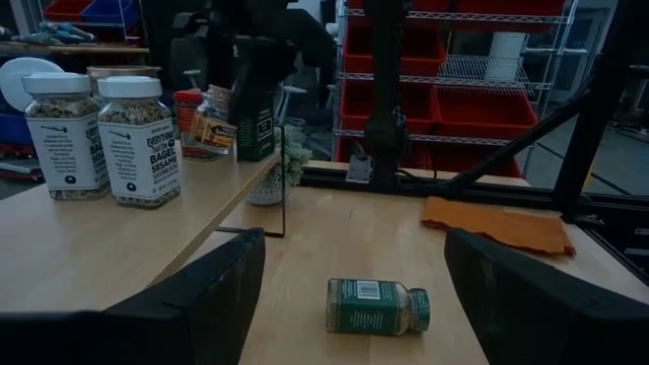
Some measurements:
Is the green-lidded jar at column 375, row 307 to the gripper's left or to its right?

Right, judging by the image.

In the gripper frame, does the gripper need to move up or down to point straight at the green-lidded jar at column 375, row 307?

It's down in the gripper's frame.

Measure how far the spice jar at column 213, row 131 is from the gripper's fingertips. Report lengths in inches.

9.4 in, roughly.

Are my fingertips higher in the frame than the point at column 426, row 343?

Yes.

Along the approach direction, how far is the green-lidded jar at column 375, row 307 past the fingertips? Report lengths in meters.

0.175 m in the pointing direction.

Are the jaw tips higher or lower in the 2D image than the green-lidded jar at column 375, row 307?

In the 2D image, the jaw tips appear higher than the green-lidded jar at column 375, row 307.

